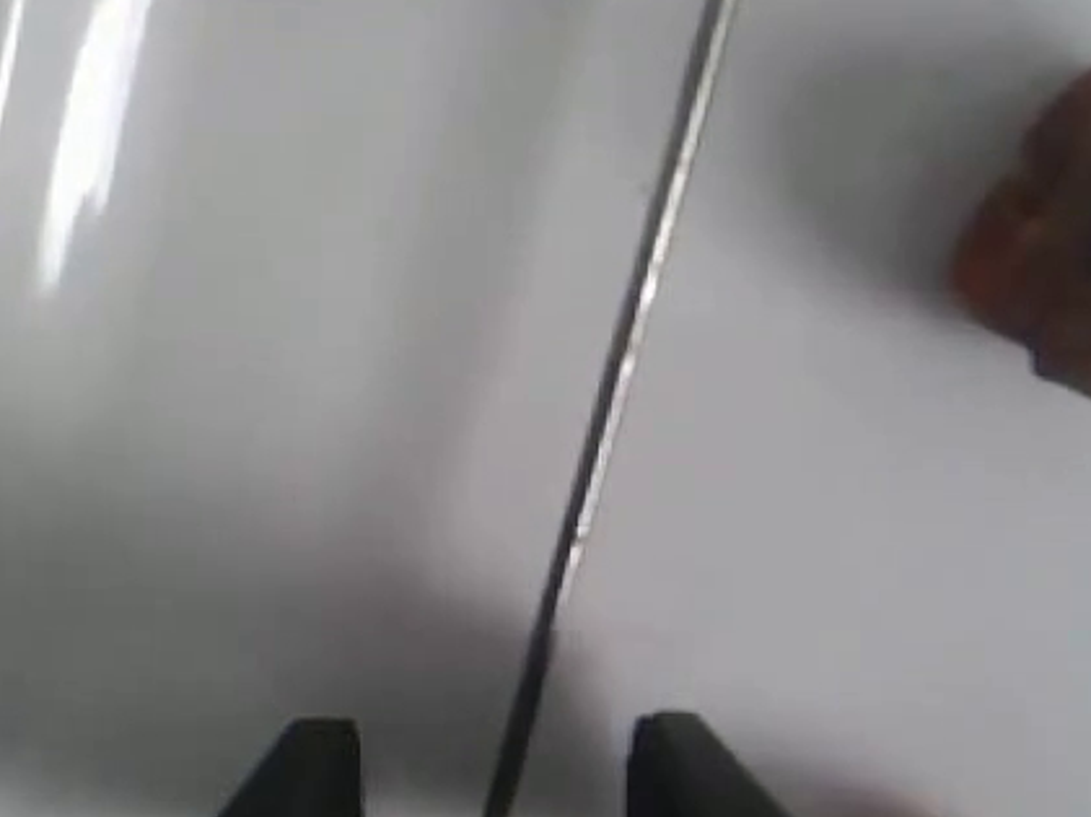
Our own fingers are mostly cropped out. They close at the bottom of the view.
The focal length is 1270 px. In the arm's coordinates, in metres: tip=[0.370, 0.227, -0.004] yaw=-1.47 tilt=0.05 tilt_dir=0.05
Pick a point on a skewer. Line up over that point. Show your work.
Skewer: at (631, 341)
Spot straight below the gripper: (497, 758)
Error right in the picture ≈ 0.011 m
Error up in the picture ≈ 0.043 m
Picture right, in the arm's axes = (cos(yaw), sin(yaw)) = (cos(-1.47), sin(-1.47)) = (0.101, -0.995)
Picture up, in the arm's axes = (-sin(yaw), cos(yaw)) = (0.995, 0.101)
Move = error right × picture right + error up × picture up = 0.011 × (0.101, -0.995) + 0.043 × (0.995, 0.101) = (0.044, -0.007) m
Goal = tip + move = (0.370, 0.227) + (0.044, -0.007) = (0.414, 0.220) m
Length of the move = √(0.044² + (-0.007)²) = 0.045 m
Lined up before moving (within 0.02 m)? 0.045 ≥ 0.02, so no
